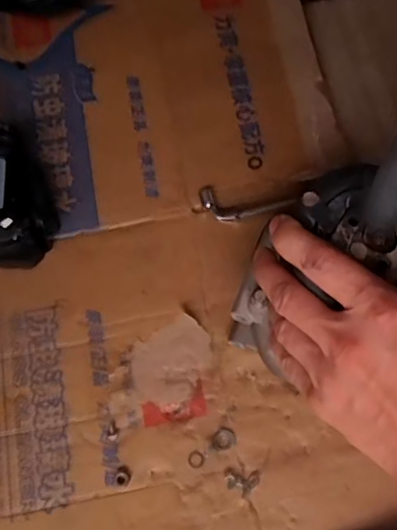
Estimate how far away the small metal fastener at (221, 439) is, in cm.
45.3
